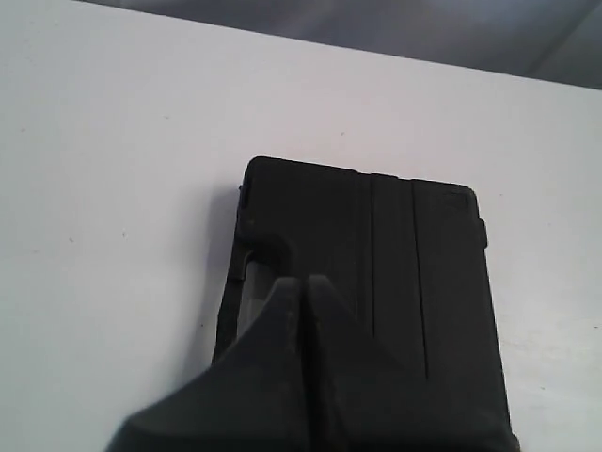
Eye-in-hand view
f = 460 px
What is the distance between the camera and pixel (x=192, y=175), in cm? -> The camera is 46.7 cm from pixel (x=192, y=175).
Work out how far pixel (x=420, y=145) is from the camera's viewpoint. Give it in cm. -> Around 53.1 cm.
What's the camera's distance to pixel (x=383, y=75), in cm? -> Close to 58.1 cm.
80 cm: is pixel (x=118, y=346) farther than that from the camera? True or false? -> False.
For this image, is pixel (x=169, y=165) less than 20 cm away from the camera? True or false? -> False.
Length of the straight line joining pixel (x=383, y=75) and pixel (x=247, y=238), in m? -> Close to 0.313 m.
